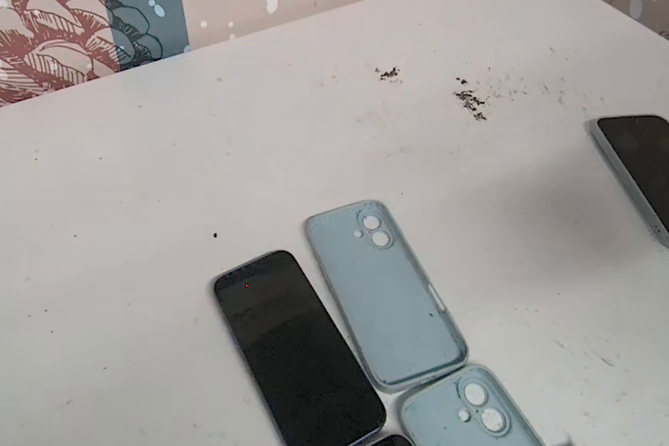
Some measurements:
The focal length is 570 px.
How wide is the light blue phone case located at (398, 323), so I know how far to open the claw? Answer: about 3.0 in
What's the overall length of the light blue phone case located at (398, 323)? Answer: about 5.9 in
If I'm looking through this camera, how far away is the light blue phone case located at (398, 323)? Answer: about 16.9 in
